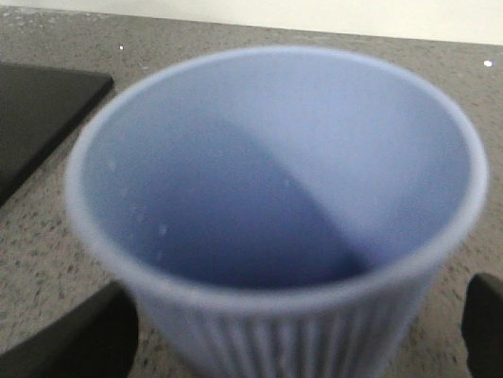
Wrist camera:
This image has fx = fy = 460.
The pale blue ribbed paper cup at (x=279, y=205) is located 1.6 in from the end effector's fingertips.
